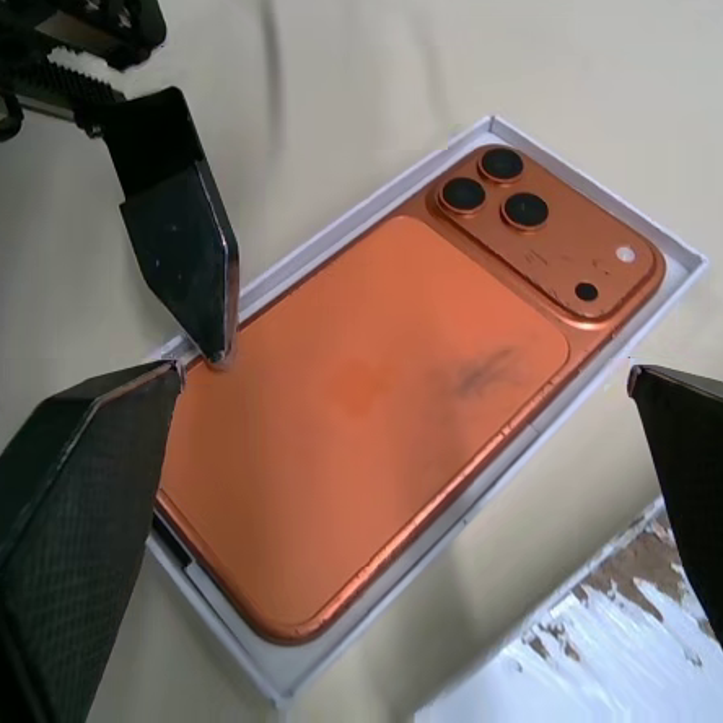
Grasp planning: width of the smooth copper-orange phone? Close to 74 mm.
which one closer to camera, the smooth copper-orange phone or the shallow white box? It looks like the smooth copper-orange phone is nearer.
dist the smooth copper-orange phone to the shallow white box? Around 122 mm.
